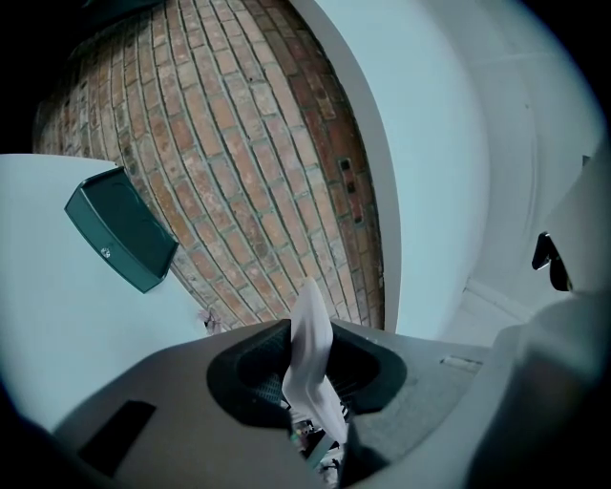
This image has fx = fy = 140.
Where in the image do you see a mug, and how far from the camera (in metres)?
not visible
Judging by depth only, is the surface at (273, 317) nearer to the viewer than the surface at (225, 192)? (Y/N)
N
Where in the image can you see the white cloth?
(311, 344)
